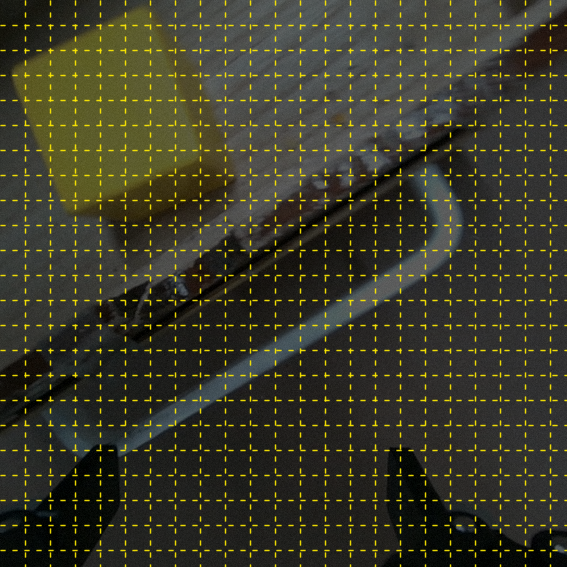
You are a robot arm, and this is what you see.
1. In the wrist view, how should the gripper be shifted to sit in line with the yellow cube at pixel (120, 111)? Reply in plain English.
The offset is 4.0 centimetres left and 11.8 centimetres up.
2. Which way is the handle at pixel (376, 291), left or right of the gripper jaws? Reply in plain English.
I'd say right.
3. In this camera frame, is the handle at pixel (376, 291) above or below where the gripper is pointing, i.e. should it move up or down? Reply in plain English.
Head up to aim at the handle at pixel (376, 291).
